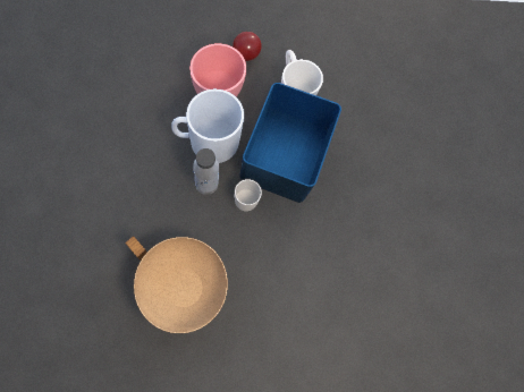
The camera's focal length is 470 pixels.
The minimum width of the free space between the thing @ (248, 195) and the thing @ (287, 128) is 0.9 cm.
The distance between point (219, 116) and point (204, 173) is 16.9 cm.
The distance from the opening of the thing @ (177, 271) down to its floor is 7.2 cm.
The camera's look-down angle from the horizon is 73 degrees.
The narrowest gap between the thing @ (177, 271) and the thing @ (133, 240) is 1.0 cm.
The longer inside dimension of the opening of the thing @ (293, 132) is 15.6 cm.
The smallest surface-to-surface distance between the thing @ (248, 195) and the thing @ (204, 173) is 3.4 cm.
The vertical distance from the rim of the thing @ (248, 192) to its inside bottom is 4.8 cm.
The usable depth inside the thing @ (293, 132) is 9.8 cm.
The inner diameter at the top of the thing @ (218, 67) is 9.5 cm.
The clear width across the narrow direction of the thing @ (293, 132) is 12.1 cm.
